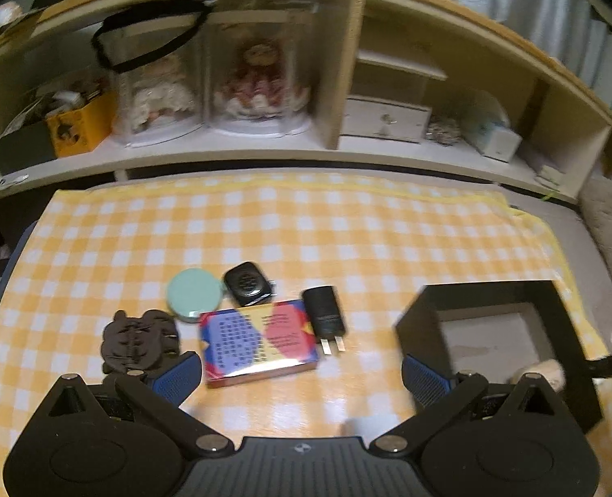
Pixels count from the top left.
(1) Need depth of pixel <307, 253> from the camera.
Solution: 30.8 cm.
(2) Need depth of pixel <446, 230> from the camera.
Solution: 37.3 cm.
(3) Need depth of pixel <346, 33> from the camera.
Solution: 32.5 cm.
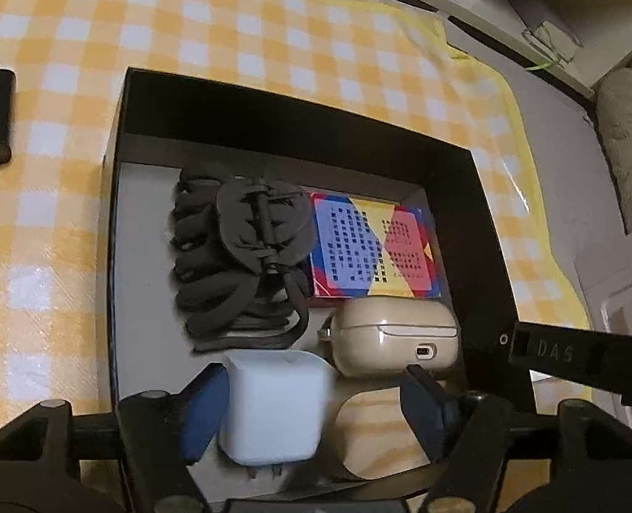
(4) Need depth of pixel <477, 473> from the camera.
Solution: 7.0 cm.
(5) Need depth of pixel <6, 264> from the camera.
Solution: 16.9 cm.
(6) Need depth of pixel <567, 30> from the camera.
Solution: 61.0 cm.
